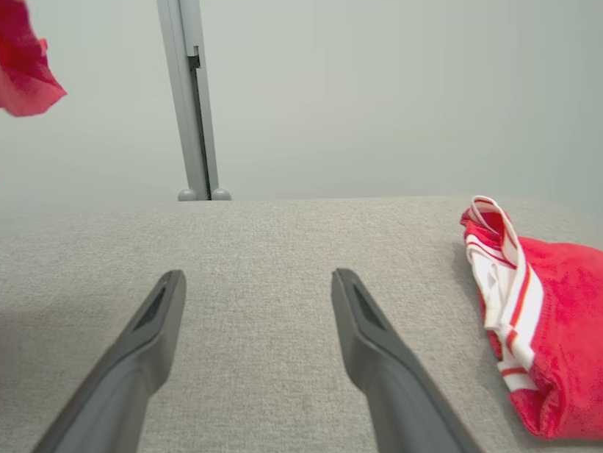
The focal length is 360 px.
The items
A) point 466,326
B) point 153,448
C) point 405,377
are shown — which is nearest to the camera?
point 405,377

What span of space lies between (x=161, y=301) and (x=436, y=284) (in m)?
0.229

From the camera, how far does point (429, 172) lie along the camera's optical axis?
0.769m

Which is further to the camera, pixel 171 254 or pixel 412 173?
pixel 412 173

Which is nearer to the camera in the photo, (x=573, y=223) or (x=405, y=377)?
(x=405, y=377)

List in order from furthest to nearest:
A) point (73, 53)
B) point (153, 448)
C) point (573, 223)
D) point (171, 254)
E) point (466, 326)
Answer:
point (73, 53) → point (573, 223) → point (171, 254) → point (466, 326) → point (153, 448)

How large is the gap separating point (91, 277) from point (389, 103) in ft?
1.996

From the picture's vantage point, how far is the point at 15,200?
72.4 cm

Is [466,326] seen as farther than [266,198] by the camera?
No

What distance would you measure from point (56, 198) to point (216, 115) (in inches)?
15.67

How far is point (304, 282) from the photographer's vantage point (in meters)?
0.271

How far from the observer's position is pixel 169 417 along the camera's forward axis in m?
0.169

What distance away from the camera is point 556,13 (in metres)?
0.660

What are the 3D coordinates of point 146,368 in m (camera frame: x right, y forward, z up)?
(-0.033, 0.073, -0.031)

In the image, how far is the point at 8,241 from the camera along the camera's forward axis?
1.072ft

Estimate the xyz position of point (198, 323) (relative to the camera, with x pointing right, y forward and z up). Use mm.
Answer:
(-67, 226, -63)

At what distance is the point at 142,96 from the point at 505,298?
67.2cm

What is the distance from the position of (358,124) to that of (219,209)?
42.0 centimetres

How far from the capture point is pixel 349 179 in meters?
0.765

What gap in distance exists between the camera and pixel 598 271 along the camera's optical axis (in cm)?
25.4

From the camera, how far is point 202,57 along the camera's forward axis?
64.9 cm

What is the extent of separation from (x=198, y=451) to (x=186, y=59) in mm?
660

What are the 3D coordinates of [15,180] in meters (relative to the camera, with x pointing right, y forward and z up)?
(-0.615, 0.708, 0.102)
